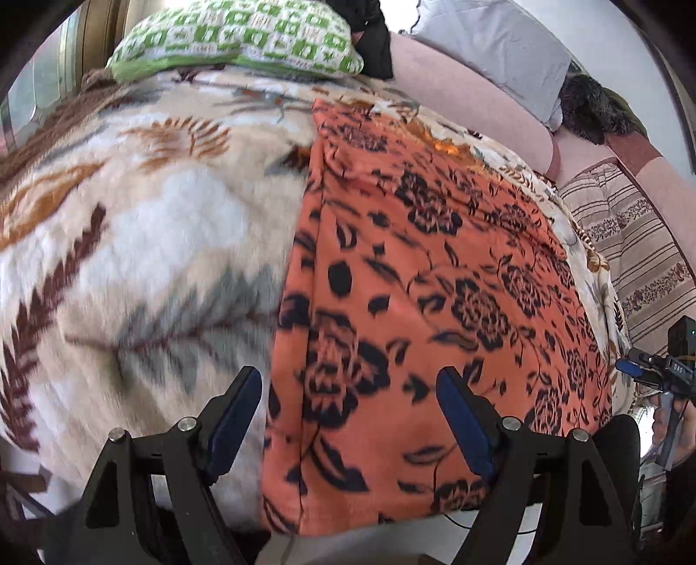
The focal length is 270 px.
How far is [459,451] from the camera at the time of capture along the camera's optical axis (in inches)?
5.85

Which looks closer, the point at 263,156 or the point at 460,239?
the point at 263,156

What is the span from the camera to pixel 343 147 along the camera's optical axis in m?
0.240

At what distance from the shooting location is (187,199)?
0.502 ft

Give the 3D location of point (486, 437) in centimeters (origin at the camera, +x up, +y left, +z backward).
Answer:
(-4.4, -4.4, -6.8)

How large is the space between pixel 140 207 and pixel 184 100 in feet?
0.880

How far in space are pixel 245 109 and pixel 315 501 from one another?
41.1 centimetres

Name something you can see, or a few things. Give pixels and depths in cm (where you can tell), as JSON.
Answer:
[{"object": "grey pillow", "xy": [491, 47]}, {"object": "black cloth", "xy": [373, 39]}, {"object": "orange floral garment", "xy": [417, 278], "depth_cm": 19.6}, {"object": "green checked pillow", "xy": [244, 39]}, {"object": "leaf-print blanket", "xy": [144, 243], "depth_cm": 13.3}, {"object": "striped fabric", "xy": [630, 243]}]

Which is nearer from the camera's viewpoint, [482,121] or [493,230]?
[493,230]

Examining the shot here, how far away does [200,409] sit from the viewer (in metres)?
0.108

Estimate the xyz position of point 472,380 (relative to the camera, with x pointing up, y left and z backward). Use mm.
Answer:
(-59, -89, -169)

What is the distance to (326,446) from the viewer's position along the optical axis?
0.409 ft

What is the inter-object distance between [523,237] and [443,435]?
1.041 feet

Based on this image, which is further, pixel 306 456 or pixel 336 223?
pixel 336 223

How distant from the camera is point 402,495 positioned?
124mm

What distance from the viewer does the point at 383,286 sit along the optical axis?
7.07 inches

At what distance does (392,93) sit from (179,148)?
1.691ft

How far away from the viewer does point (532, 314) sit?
0.236 metres
